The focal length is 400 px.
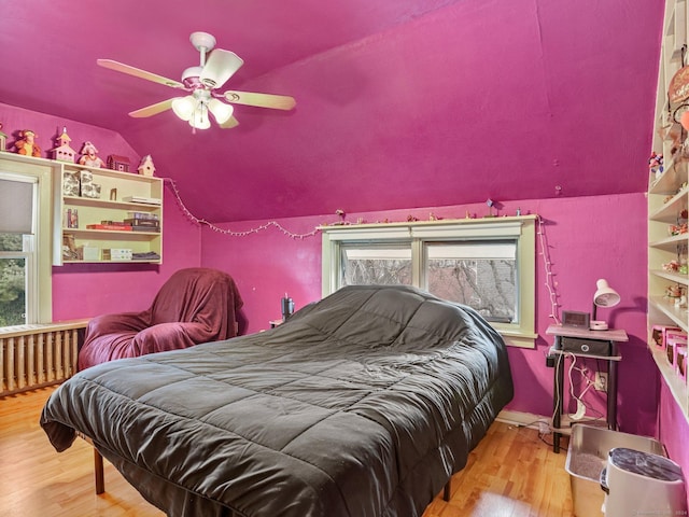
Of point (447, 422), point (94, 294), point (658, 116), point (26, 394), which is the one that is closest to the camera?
point (447, 422)

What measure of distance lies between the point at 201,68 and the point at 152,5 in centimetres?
47

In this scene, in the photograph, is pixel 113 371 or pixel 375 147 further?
pixel 375 147

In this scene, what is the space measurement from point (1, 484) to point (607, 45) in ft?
12.3

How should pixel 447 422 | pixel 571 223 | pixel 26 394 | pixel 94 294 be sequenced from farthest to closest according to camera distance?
pixel 94 294 > pixel 26 394 > pixel 571 223 > pixel 447 422

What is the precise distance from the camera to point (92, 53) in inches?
106

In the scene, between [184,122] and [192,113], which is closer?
[192,113]

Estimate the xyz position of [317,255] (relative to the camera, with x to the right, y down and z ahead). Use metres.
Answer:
(-0.27, -0.03, 4.01)

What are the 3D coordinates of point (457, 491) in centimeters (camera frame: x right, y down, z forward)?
(58, 120, 207)

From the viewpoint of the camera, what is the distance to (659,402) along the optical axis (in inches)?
96.0

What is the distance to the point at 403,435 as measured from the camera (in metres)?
1.38

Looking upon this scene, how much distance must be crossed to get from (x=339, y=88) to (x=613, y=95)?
1574 millimetres

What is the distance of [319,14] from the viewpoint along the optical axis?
2.11 metres

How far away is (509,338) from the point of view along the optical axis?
299 cm

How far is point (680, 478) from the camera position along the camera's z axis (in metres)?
1.55

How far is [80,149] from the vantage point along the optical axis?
388cm

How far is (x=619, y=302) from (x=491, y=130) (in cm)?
139

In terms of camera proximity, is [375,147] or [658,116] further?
[375,147]

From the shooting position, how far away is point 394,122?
2750 millimetres

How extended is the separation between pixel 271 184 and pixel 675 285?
3.11m

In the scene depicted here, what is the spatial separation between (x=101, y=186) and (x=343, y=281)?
2.65 meters

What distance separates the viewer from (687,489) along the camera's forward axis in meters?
1.51

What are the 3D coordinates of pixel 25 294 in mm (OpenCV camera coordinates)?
(-2889, 326, 3629)
